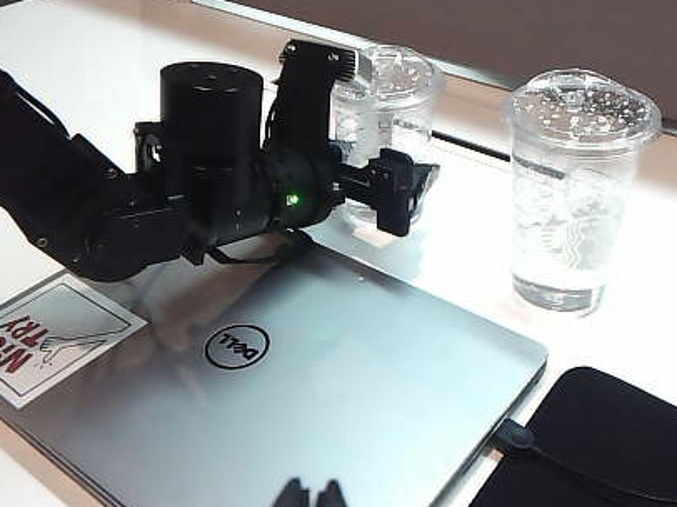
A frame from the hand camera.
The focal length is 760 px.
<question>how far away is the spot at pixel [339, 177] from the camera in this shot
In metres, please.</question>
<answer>about 0.528 m</answer>
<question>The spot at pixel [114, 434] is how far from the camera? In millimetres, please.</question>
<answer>about 436 mm</answer>
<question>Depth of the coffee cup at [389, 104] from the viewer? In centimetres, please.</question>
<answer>about 54.6 cm</answer>
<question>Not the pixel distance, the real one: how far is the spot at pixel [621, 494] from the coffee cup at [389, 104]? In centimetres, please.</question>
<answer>about 30.0 cm</answer>
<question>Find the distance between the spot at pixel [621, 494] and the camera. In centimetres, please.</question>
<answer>about 39.7 cm</answer>
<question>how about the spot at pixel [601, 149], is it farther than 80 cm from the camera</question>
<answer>no</answer>
